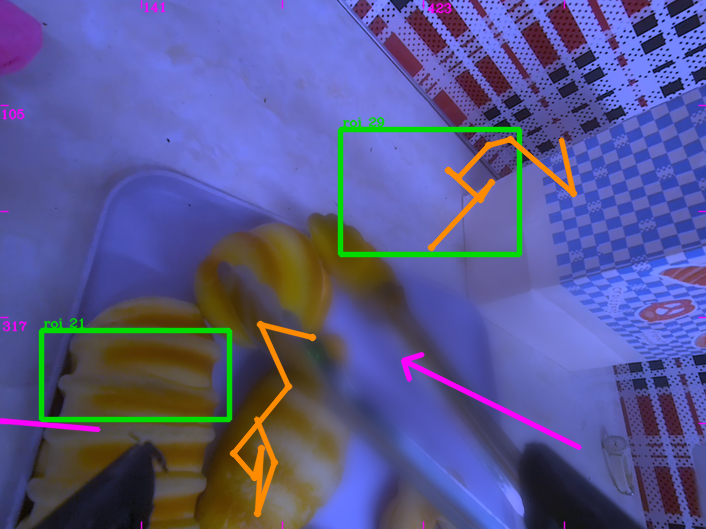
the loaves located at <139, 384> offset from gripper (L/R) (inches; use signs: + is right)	-3.1
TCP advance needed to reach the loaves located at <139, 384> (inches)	2.2
